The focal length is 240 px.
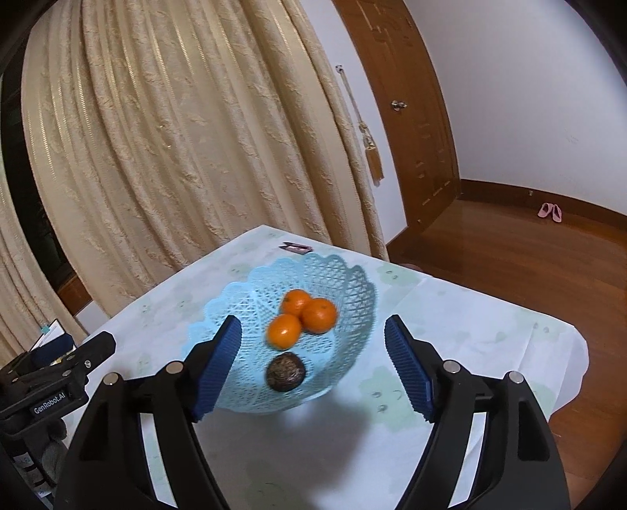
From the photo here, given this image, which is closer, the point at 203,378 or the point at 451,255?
the point at 203,378

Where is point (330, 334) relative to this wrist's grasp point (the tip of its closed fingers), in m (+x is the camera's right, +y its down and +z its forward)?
(0.020, 0.047, 0.123)

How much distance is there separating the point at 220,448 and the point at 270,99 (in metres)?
0.927

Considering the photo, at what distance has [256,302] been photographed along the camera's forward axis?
1.030ft

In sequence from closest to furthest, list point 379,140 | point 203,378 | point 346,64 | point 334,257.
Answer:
point 203,378 → point 334,257 → point 346,64 → point 379,140

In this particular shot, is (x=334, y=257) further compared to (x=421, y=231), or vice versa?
(x=421, y=231)

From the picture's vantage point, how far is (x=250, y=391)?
0.673 feet

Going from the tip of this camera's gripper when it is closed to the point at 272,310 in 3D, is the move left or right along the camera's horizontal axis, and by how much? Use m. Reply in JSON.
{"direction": "left", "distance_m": 0.051}

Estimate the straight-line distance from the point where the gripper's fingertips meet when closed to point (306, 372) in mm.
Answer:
114

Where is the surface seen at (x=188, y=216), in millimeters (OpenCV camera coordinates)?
(-422, -139, 746)

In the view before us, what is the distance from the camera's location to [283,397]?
193mm

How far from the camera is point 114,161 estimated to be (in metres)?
0.550

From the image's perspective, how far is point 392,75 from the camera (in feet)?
3.856

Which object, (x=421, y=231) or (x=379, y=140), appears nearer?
(x=379, y=140)

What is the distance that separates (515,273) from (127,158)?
1.833 meters

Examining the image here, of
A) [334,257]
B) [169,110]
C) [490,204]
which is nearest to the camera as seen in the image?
[334,257]

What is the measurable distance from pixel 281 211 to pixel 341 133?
400 millimetres

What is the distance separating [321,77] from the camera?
2.498 feet

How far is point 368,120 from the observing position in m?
1.144

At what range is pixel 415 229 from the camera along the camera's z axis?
161.3 centimetres

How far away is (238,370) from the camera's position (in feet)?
0.783

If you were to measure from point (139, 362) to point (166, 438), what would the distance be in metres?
0.398

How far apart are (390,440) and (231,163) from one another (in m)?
0.876

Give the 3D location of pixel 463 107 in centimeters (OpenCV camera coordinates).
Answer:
(131.2, -129.2, 147.3)

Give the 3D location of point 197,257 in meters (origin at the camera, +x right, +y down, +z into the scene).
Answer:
(-0.417, 0.003, 0.817)

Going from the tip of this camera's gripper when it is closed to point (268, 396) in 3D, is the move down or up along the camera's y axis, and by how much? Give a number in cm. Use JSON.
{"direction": "down", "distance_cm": 9.4}

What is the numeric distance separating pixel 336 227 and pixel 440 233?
104.9 cm
